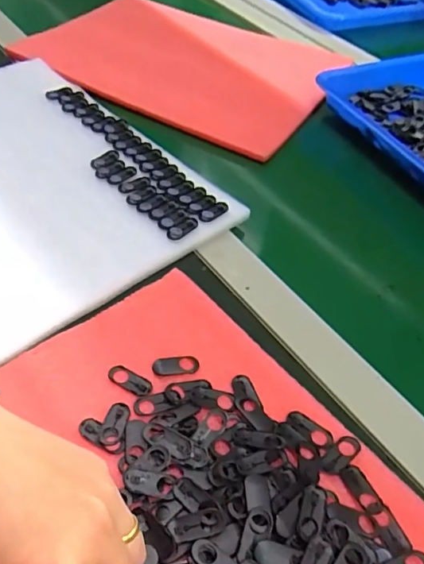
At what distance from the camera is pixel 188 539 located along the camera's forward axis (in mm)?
249

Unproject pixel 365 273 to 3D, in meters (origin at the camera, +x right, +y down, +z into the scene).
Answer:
(0.251, -0.009, 0.849)

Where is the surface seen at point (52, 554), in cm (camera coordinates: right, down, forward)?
(-5.7, 9.8, 16.1)

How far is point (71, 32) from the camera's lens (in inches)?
26.79

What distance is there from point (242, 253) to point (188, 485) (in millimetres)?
220

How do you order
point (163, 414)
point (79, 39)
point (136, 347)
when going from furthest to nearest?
point (79, 39), point (136, 347), point (163, 414)

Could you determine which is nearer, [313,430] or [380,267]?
[313,430]

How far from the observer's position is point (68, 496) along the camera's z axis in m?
0.178

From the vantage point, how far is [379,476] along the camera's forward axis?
297 mm

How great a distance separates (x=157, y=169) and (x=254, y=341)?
0.684 feet

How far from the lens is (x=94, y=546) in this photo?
6.78 inches

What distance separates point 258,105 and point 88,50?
0.781 ft

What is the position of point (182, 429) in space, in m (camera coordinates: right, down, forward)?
(-0.018, 0.091, 0.294)

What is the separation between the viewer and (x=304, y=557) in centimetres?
24.9

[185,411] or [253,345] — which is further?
[253,345]

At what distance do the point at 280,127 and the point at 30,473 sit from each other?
1.611ft

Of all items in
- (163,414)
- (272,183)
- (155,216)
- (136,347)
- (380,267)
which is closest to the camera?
(163,414)

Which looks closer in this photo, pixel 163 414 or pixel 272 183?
pixel 163 414

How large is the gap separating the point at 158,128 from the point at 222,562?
18.39 inches

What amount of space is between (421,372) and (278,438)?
2.272 ft

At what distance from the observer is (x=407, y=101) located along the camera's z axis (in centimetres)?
63.4

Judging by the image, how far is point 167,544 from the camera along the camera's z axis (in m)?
0.244

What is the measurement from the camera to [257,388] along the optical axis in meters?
0.328
